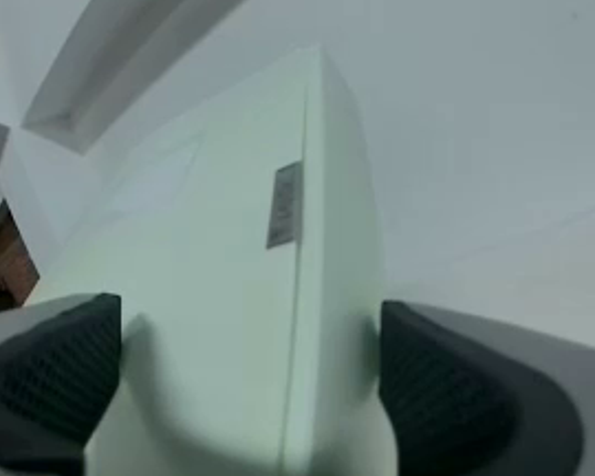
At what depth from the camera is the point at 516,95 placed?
1.381 ft

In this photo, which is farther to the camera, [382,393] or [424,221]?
[424,221]

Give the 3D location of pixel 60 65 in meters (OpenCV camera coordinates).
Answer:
(-0.585, -0.398, 0.612)

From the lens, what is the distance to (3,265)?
2.284m

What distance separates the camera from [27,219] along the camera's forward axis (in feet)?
3.179

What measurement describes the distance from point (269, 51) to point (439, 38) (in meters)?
0.297

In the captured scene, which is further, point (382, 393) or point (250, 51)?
point (250, 51)

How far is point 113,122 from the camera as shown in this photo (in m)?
0.816

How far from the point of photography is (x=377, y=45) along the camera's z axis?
464 mm

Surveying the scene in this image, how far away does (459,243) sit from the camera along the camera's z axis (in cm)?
56.1

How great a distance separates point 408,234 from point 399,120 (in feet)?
0.659

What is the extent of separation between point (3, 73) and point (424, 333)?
1273 millimetres

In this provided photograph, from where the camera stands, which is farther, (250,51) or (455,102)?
(250,51)

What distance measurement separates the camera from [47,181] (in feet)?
2.811

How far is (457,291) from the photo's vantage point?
0.536 meters

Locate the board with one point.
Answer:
(232, 415)

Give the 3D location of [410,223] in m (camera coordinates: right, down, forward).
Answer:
(0.196, -0.020, 0.582)

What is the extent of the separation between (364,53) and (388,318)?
0.504 meters
